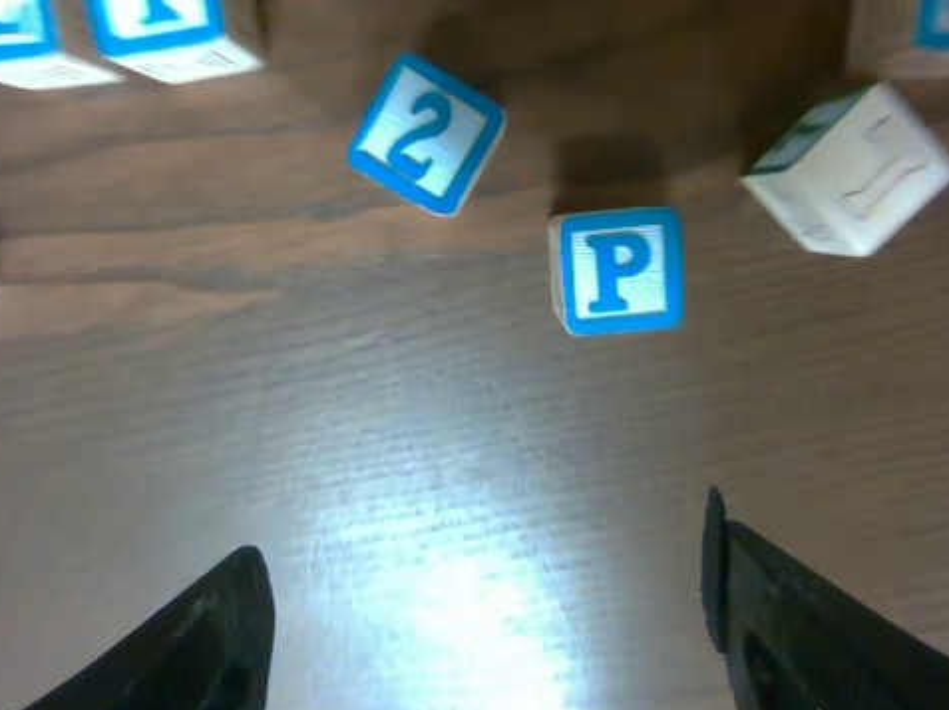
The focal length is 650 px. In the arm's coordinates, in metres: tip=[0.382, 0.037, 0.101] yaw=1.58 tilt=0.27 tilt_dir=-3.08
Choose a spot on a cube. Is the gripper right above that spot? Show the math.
Cube: pixel (858, 168)
Going straight down, the gripper lands at: (480, 411)
Gap right in the picture ~ 0.091 m
Gap up in the picture ~ 0.069 m
Picture right, in the arm's axes = (cos(yaw), sin(yaw)) = (cos(1.58), sin(1.58)) = (-0.009, 1.000)
Picture up, in the arm's axes = (-sin(yaw), cos(yaw)) = (-1.000, -0.009)
Move = gap right * picture right + gap up * picture up = 0.091 * (-0.009, 1.000) + 0.069 * (-1.000, -0.009) = (-0.070, 0.090) m
Goal = tip + move = (0.382, 0.037) + (-0.070, 0.090) = (0.312, 0.127) m
Length of the move = sqrt((-0.070)**2 + 0.090**2) = 0.114 m
Lined up (within 0.02 m)? 0.114 >= 0.02, so no
